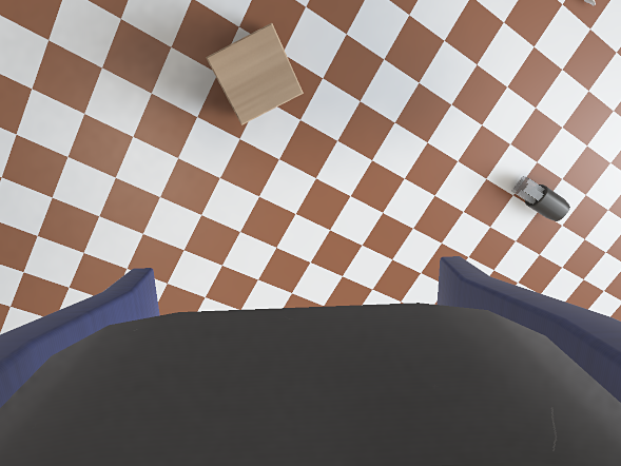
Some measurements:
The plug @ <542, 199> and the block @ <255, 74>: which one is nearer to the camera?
the block
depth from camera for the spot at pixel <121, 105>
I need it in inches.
8.2 in
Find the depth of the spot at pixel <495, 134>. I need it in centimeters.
25.6 cm
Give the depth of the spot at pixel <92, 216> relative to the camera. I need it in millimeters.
228 mm
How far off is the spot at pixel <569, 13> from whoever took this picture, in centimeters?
23.5 cm
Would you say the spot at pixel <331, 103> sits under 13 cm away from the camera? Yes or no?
no
